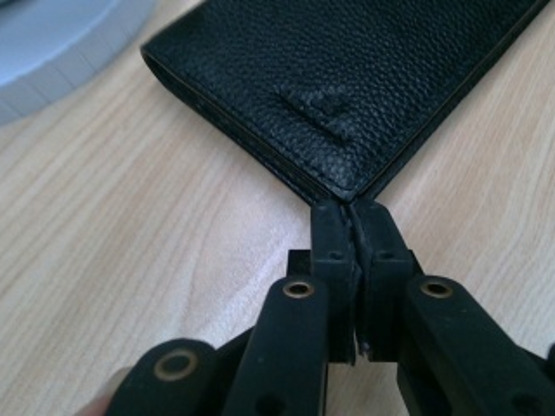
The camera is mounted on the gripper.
What's farther from the viewpoint: the point at (373, 373) or the black leather wallet @ (356, 78)?
the black leather wallet @ (356, 78)
Is the point at (65, 18) nearer than 3 inches to the camera or not? Return a boolean.
false
Say the depth of the point at (373, 222). Measure in inches. A rough figure will do. Don't use digits.
three inches
distance camera the point at (0, 108)
Measure in inches. A rough figure will do. Don't use digits.
five inches
Please estimate how far the point at (373, 222) lies from the point at (65, 18). Measure in inches. A rough figure will do. Don't use digits.
five inches
In the actual world, the black leather wallet @ (356, 78) is how far from the point at (212, 139) (inches)? A rough figure will do. Don't use digits.
two inches
